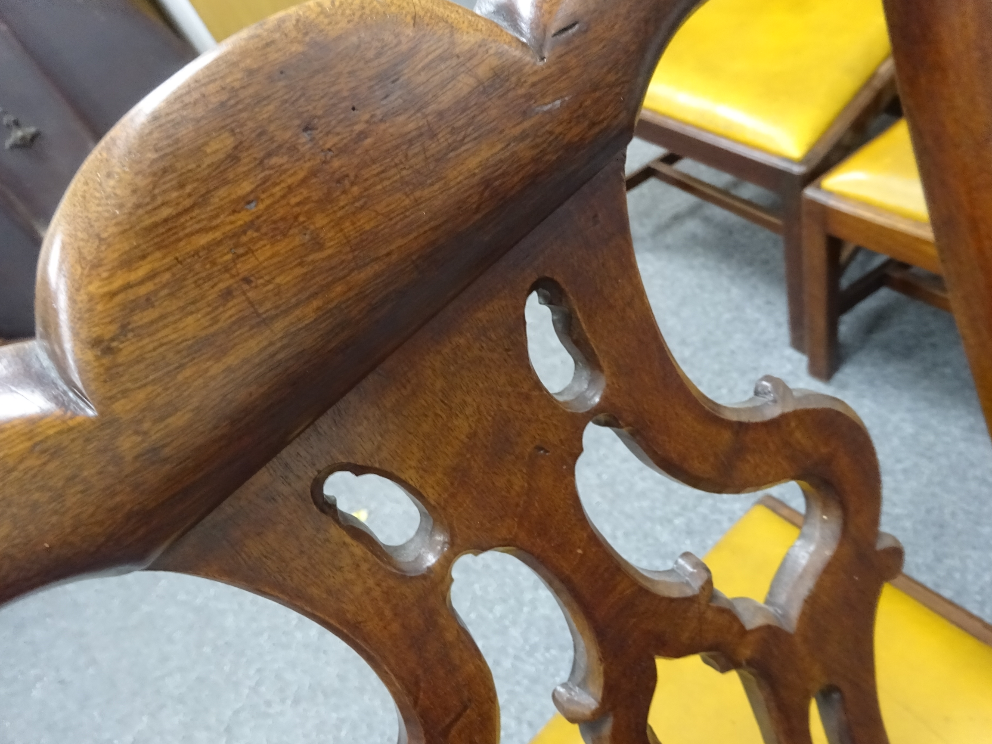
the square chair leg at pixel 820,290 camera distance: 7 feet
